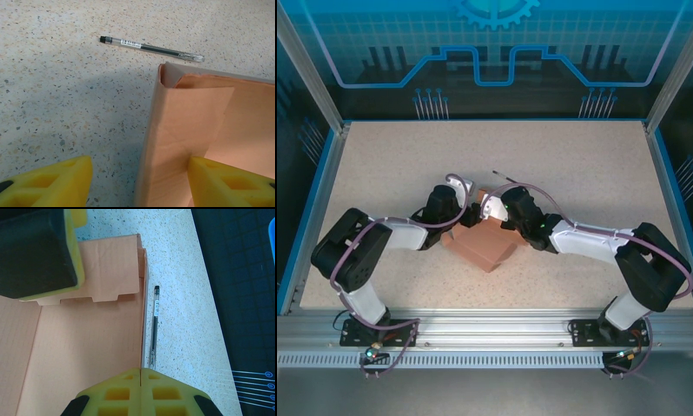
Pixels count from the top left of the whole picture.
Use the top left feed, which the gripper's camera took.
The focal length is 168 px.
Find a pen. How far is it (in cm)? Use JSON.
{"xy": [150, 48], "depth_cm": 22.1}
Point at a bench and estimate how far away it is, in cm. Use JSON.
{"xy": [64, 86], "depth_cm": 17.1}
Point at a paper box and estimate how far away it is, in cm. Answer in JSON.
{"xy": [189, 121], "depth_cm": 7.6}
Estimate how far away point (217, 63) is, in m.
0.247
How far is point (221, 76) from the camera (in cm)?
7.4
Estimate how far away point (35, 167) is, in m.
0.130
